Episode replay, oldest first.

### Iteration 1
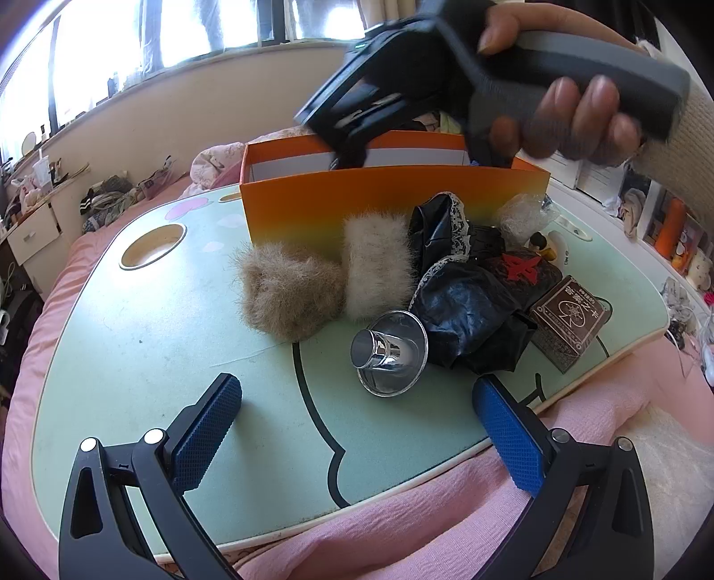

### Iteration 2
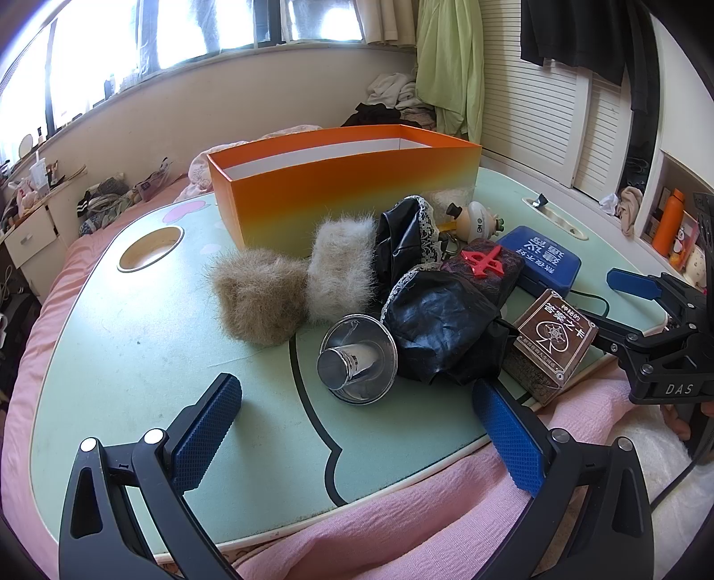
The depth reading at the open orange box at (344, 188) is 17 centimetres.
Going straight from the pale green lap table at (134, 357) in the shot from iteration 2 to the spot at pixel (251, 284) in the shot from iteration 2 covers 10 centimetres.
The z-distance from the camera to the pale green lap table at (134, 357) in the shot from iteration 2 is 12 centimetres.
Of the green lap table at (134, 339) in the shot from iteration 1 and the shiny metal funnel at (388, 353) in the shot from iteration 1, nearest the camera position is the shiny metal funnel.
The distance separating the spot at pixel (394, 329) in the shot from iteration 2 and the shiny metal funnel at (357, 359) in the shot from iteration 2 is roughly 2 centimetres.
